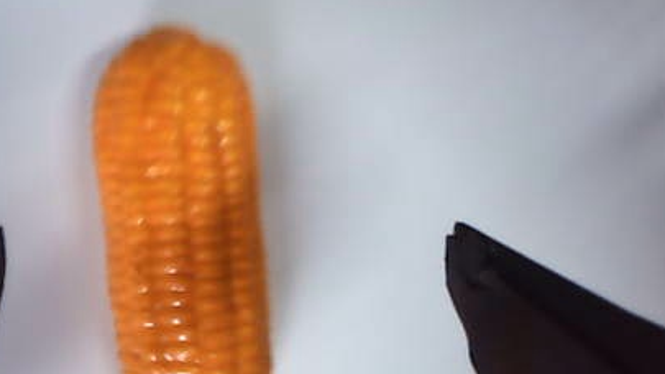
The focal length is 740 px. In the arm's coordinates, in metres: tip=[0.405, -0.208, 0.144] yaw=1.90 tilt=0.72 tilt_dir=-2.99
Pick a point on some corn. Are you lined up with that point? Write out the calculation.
Corn: pixel (181, 250)
Going straight down, the gripper lands at: (191, 290)
Error right in the image ≈ -0.003 m
Error up in the image ≈ 0.010 m
Image right, in the arm's axes = (cos(yaw), sin(yaw)) = (cos(1.90), sin(1.90)) = (-0.323, 0.946)
Image up, in the arm's axes = (-sin(yaw), cos(yaw)) = (-0.946, -0.323)
Move = error right × image right + error up × image up = -0.003 × (-0.323, 0.946) + 0.010 × (-0.946, -0.323) = (-0.008, -0.006) m
Goal = tip + move = (0.405, -0.208) + (-0.008, -0.006) = (0.397, -0.214) m
Length of the move = √((-0.008)² + (-0.006)²) = 0.010 m
Lined up (within 0.02 m)? 0.010 < 0.02, so yes
